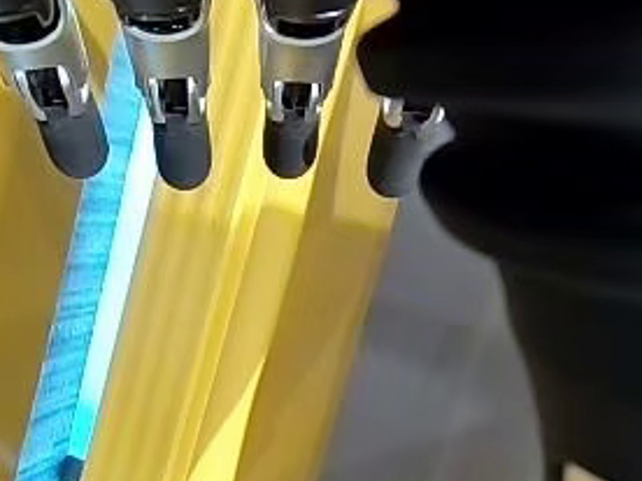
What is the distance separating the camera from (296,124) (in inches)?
6.84

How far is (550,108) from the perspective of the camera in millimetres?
57

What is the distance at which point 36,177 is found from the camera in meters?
0.64

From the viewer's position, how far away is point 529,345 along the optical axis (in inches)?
2.71

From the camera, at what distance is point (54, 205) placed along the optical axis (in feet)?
2.22

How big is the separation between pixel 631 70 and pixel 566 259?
1.4 cm

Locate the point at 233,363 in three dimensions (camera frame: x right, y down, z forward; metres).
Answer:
(-0.033, 0.046, 0.269)

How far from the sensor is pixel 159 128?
0.559 ft

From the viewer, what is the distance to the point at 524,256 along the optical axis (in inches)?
2.45

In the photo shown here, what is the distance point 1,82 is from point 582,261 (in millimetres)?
585

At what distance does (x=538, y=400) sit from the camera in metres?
0.07

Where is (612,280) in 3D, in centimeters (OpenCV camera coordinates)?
(2.1, 0.3, 5.7)

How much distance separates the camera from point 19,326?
0.65 meters

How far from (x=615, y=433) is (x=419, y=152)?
10.8 centimetres

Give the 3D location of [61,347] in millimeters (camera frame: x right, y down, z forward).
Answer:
(-319, 130, 855)

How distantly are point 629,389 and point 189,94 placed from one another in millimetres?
122
